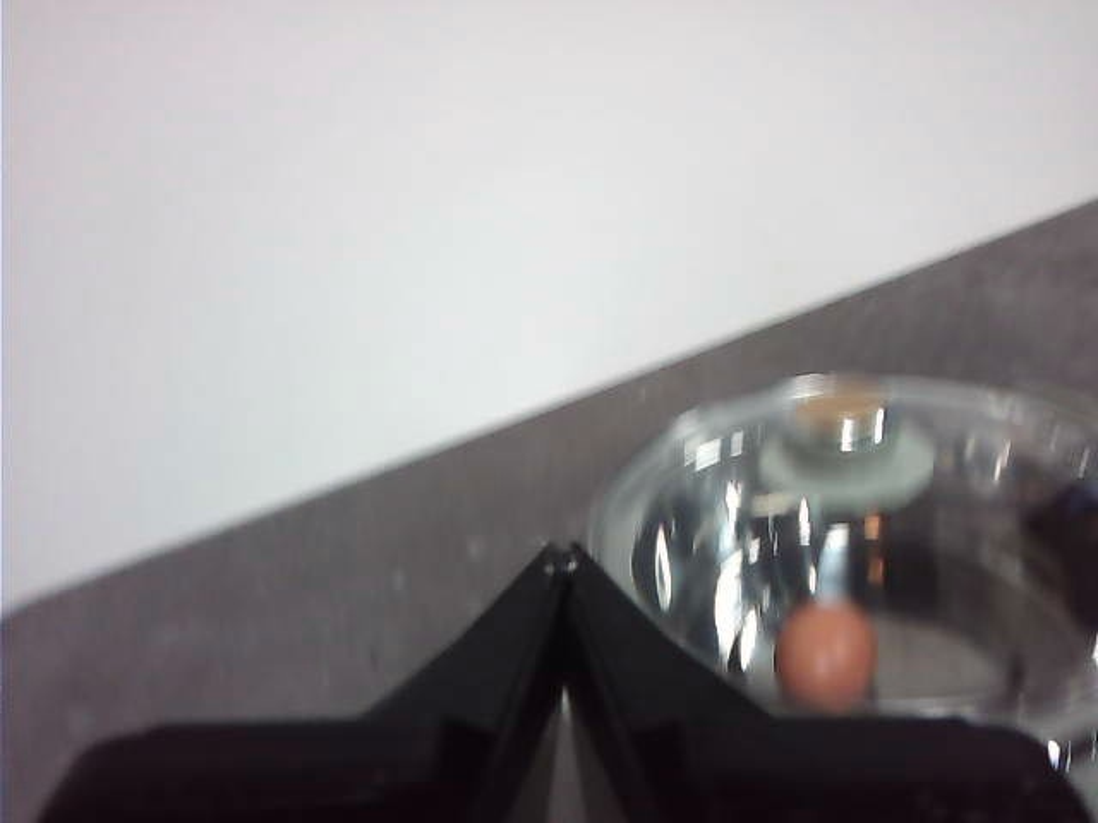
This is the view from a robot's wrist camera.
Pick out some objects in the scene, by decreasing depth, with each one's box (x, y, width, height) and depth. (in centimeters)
1. shiny metal bowl: [588, 375, 510, 421], 40.9 cm
2. orange ball: [775, 602, 102, 111], 33.8 cm

